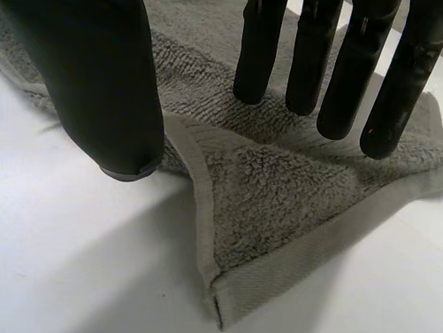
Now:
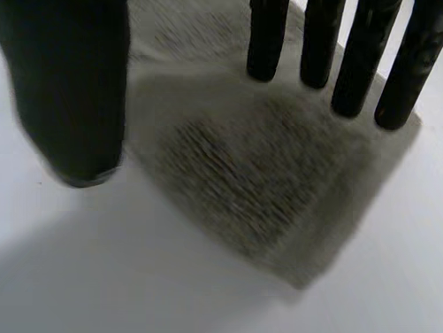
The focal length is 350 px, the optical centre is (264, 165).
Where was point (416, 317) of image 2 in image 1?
out of view
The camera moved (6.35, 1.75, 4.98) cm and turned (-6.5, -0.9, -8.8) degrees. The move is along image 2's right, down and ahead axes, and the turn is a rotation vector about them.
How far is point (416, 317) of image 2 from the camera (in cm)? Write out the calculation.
Match in image 1: out of view, so can't triangulate
Depth ≈ 15.2 cm
